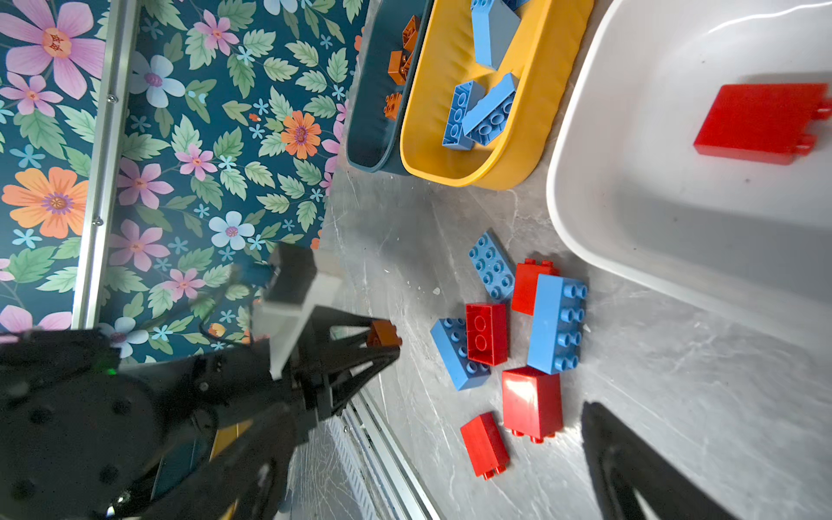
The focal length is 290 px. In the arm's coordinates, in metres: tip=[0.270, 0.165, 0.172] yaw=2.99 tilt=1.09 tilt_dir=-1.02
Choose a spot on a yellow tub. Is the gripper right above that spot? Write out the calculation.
Yellow tub: pixel (495, 167)
Spot straight below the gripper: (619, 383)
Gap right in the picture ≈ -0.044 m
Gap up in the picture ≈ 0.148 m
Picture right, in the arm's axes = (cos(yaw), sin(yaw)) = (cos(2.99), sin(2.99)) = (-0.989, 0.151)
Picture up, in the arm's axes = (-sin(yaw), cos(yaw)) = (-0.151, -0.989)
Move = gap right · picture right + gap up · picture up = -0.044 · (-0.989, 0.151) + 0.148 · (-0.151, -0.989) = (0.021, -0.153) m
New position = tip + move = (0.270, 0.165) + (0.021, -0.153) = (0.291, 0.012) m
Length of the move = √(0.021² + (-0.153)²) = 0.154 m
Lined up (within 0.02 m)? 0.154 ≥ 0.02, so no
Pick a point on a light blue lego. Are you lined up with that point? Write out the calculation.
Light blue lego: pixel (561, 293)
Spot straight below the gripper: (619, 383)
Gap right in the picture ≈ -0.018 m
Gap up in the picture ≈ 0.055 m
Picture right, in the arm's axes = (cos(yaw), sin(yaw)) = (cos(2.99), sin(2.99)) = (-0.989, 0.151)
Picture up, in the arm's axes = (-sin(yaw), cos(yaw)) = (-0.151, -0.989)
Move = gap right · picture right + gap up · picture up = -0.018 · (-0.989, 0.151) + 0.055 · (-0.151, -0.989) = (0.009, -0.057) m
New position = tip + move = (0.270, 0.165) + (0.009, -0.057) = (0.279, 0.108) m
Length of the move = √(0.009² + (-0.057)²) = 0.058 m
Lined up (within 0.02 m)? 0.058 ≥ 0.02, so no
